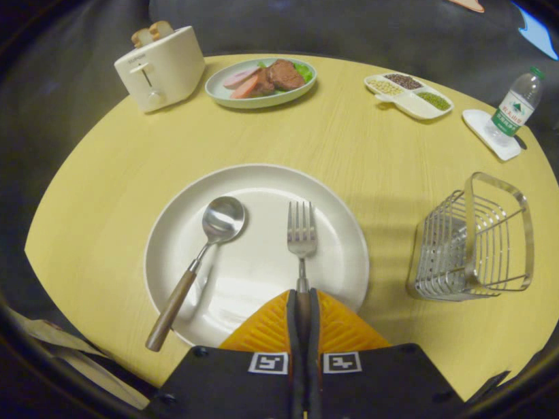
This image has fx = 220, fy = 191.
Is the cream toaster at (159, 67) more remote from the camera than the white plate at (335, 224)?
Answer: Yes
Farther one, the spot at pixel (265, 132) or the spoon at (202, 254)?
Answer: The spot at pixel (265, 132)
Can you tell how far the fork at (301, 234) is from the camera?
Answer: 21.1 centimetres
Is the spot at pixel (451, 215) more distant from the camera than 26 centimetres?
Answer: No
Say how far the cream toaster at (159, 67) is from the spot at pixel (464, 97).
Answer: 68.9 centimetres
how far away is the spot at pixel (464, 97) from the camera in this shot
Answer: 33.9 centimetres
